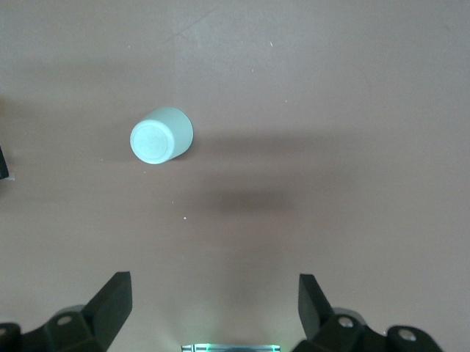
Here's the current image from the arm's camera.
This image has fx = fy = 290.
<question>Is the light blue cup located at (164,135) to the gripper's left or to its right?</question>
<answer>left</answer>
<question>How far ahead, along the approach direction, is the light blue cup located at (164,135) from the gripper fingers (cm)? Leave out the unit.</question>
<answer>19.6</answer>
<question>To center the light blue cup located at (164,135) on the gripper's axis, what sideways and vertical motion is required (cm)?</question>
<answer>left by 7.6; up by 8.9</answer>
